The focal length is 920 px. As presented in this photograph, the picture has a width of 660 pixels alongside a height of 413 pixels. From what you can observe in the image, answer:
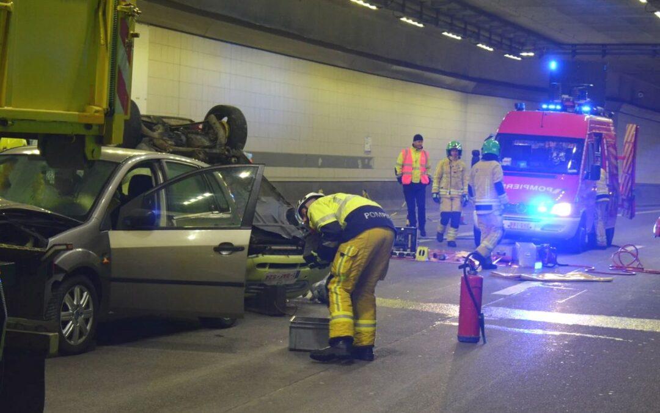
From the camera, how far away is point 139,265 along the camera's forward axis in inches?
311

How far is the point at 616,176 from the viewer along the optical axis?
19.2m

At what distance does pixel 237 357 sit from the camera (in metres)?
7.80

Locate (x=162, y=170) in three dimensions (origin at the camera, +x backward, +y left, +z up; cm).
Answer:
(-878, 160, 34)

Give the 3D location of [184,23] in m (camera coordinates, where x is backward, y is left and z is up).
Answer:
(-19.55, 3.09, 3.89)

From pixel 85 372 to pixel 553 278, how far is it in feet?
25.9

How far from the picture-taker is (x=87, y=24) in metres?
5.86

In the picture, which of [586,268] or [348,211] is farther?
[586,268]

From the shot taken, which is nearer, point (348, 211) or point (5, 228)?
point (5, 228)

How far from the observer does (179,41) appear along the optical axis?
2002cm

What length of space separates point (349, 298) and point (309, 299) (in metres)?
3.23

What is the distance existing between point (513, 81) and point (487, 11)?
9188 mm

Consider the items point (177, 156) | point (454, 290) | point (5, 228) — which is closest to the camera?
point (5, 228)

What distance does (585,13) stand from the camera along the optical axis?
87.4 ft

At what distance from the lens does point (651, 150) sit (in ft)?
158

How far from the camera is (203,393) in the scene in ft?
21.5

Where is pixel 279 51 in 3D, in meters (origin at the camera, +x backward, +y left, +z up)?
(-23.19, 1.27, 3.90)

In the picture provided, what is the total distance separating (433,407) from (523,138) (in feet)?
38.7

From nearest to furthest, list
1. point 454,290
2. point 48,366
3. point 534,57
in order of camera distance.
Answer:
1. point 48,366
2. point 454,290
3. point 534,57

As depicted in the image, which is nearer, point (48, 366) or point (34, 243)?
point (34, 243)

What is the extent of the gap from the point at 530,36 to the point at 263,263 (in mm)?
24729

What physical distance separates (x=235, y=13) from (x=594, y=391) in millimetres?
14800

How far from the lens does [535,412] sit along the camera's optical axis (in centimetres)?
626
